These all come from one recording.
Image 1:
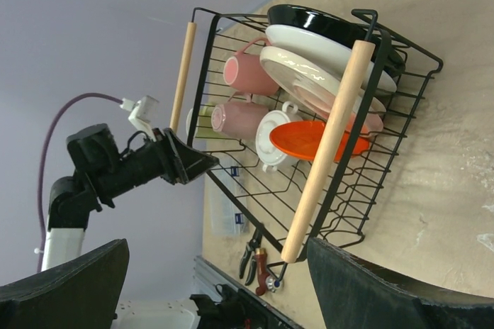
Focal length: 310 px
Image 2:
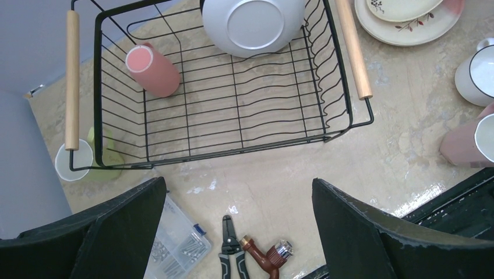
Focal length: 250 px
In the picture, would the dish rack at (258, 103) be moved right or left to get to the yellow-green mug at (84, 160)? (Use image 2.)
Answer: left
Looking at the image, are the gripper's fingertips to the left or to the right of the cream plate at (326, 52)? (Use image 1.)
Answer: left
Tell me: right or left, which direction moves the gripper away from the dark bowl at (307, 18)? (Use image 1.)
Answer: left
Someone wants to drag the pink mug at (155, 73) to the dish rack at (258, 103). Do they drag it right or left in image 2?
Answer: right
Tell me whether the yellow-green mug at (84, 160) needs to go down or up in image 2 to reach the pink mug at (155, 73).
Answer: up
